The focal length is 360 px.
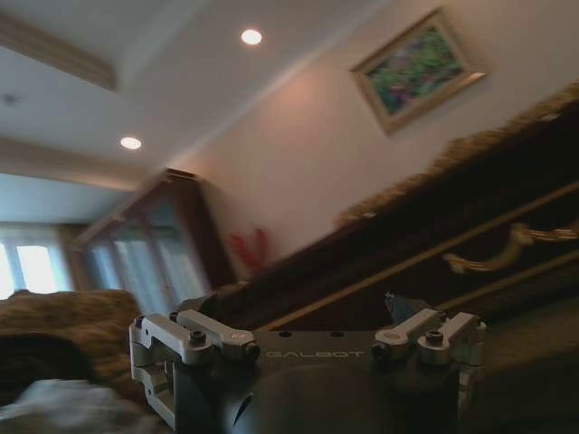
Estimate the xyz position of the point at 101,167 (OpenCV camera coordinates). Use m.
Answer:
(-1.861, -0.533, 3.583)

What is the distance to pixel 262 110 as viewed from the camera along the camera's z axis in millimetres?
3330

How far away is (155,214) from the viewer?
3.337 metres

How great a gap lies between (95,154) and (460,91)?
3229mm

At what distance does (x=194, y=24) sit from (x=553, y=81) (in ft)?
8.089

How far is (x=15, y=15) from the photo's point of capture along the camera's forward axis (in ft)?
6.904

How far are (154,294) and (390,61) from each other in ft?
9.558

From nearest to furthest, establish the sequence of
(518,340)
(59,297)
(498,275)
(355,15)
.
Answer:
1. (498,275)
2. (518,340)
3. (59,297)
4. (355,15)

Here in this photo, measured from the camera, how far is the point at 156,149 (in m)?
3.728

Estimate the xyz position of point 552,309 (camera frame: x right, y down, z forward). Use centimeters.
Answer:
(109.4, 36.7, 143.5)

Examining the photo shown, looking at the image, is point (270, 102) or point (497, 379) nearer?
point (497, 379)

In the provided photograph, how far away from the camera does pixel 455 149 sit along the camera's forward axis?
2337mm

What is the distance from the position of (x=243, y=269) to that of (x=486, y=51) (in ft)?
8.521

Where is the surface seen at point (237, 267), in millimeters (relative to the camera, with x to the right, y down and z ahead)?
(-450, 448, 3371)

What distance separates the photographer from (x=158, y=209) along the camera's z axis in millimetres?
3315

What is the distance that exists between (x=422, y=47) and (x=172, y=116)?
2.235m

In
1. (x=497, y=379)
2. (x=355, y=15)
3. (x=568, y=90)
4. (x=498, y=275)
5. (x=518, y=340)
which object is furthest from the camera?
(x=355, y=15)

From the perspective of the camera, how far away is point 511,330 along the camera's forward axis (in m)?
1.407

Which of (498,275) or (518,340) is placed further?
(518,340)

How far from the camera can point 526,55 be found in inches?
93.33

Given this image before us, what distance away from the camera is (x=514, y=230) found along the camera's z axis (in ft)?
1.822

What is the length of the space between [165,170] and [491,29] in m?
2.811

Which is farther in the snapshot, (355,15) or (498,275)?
(355,15)
